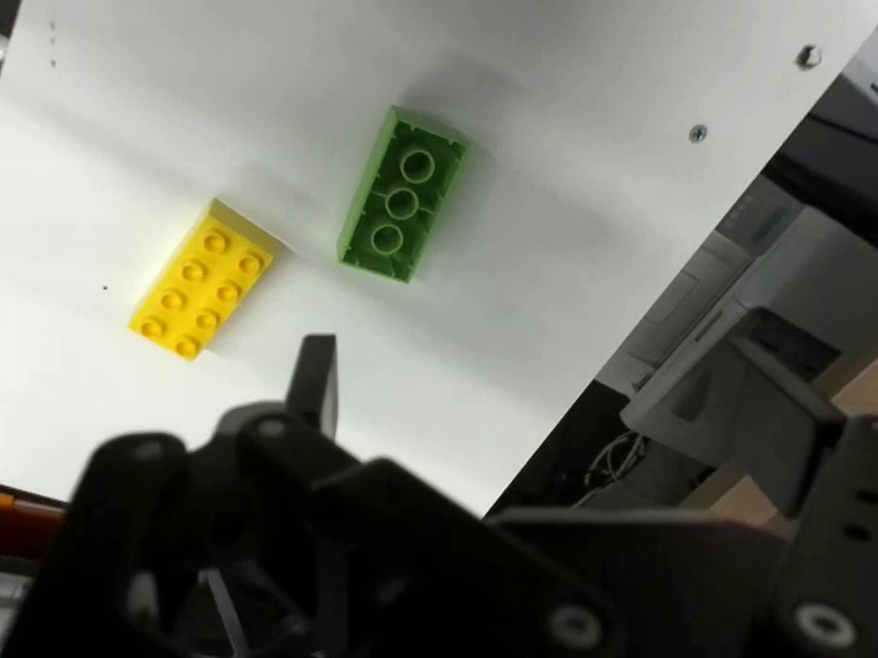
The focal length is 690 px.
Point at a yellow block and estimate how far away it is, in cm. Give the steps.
Location: (218, 265)
Endpoints: (160, 344), (249, 222)
Size in the image = √((249 - 160)² + (344 - 222)²) = 151 px
Real size ≈ 6.6 cm
Distance = focal length × real size / size in the image = 690 × 6.6 / 151 = 30.2 cm
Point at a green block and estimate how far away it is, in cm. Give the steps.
Location: (418, 149)
Endpoints: (371, 270), (430, 122)
Size in the image = √((430 - 371)² + (270 - 122)²) = 159 px
Real size ≈ 6.5 cm
Distance = focal length × real size / size in the image = 690 × 6.5 / 159 = 28.2 cm
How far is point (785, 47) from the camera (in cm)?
28.2
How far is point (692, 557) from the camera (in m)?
0.088
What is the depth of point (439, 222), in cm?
30.5
